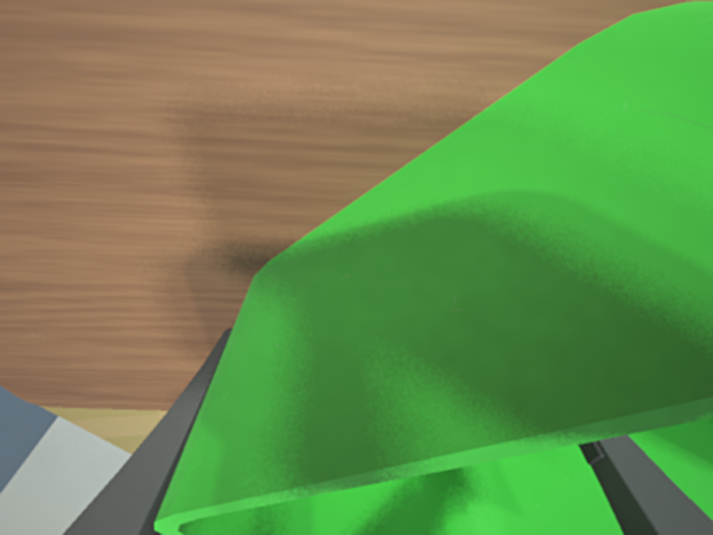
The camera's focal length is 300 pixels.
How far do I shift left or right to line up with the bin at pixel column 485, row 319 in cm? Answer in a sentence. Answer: The off-center distance of the bin from the gripper centerline is 0.5 centimetres to the right.
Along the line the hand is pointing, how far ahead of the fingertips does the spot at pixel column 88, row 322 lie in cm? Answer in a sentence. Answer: The along-axis distance from the fingertips to the spot at pixel column 88, row 322 works out to 0.7 centimetres.
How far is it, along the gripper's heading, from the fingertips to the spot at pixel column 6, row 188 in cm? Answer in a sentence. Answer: In the gripper's forward direction, the gap from the tips to the spot at pixel column 6, row 188 measures 0.5 centimetres.
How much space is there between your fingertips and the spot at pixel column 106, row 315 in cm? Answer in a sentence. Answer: The spot at pixel column 106, row 315 lies roughly 10.2 centimetres from the fingertips.
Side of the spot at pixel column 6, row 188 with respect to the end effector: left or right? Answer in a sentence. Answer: Relative to the end effector, the spot at pixel column 6, row 188 falls on the left.
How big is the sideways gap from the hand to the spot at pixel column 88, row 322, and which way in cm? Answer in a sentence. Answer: The left-right offset of the spot at pixel column 88, row 322 with respect to the end effector is 11.1 centimetres to the left.
